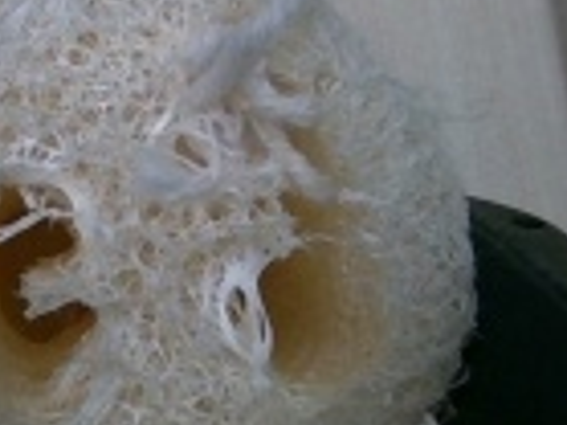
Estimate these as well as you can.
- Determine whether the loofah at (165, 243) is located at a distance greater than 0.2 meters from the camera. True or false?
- false
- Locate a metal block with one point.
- I can't spot any metal block.
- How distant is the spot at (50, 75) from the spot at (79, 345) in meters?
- 0.024 meters
